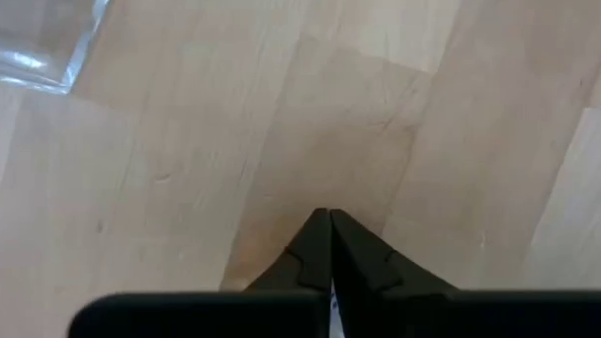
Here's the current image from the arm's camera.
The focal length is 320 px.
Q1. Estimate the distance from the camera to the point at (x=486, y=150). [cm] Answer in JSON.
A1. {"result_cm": 10.0}

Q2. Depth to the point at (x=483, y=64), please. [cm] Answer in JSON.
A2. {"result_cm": 9.9}

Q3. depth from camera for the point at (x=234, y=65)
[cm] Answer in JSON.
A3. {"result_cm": 10.6}

